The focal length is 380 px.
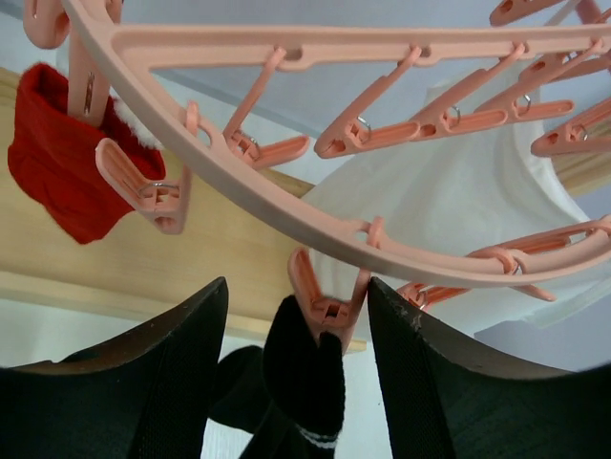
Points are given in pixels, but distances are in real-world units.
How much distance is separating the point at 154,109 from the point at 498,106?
0.614 feet

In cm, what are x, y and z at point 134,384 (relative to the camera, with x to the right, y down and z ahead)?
(-3.0, 2.7, 6.5)

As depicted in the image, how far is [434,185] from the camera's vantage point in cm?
38.5

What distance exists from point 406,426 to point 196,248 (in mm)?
441

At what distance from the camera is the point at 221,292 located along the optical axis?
0.448ft

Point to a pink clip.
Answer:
(325, 304)

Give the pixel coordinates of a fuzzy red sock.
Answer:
(67, 176)

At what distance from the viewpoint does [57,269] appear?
1.344ft

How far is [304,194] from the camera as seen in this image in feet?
1.88

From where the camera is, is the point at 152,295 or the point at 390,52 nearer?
the point at 390,52

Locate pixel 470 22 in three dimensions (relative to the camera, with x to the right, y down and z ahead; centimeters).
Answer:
(23.0, -29.3, 51.6)

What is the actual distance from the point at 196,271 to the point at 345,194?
0.22m

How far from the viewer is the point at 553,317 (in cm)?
29.9

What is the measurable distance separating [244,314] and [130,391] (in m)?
0.45

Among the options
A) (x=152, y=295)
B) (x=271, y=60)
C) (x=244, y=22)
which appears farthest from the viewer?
(x=244, y=22)

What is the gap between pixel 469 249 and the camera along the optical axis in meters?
0.35

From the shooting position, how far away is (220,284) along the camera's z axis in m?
0.14

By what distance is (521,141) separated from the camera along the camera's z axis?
307 millimetres

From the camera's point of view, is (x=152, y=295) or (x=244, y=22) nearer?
(x=152, y=295)
